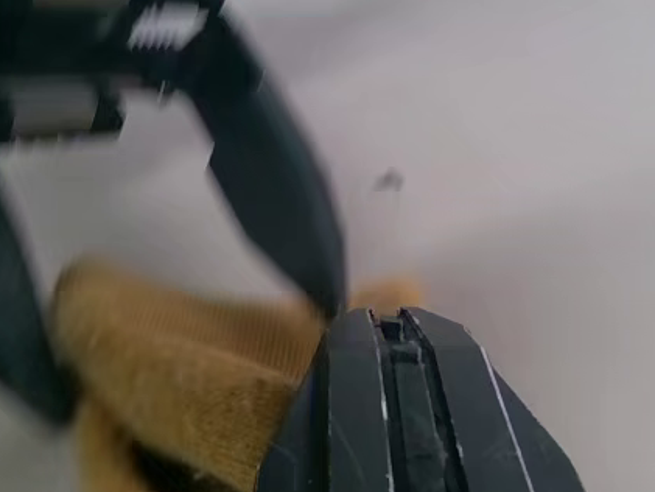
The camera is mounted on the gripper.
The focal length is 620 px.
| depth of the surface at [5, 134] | 14 cm. |
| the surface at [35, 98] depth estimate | 14 cm. |
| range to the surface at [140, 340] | 9 cm. |
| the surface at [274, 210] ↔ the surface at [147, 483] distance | 7 cm. |
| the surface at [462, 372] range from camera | 7 cm. |
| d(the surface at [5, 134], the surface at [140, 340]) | 7 cm. |
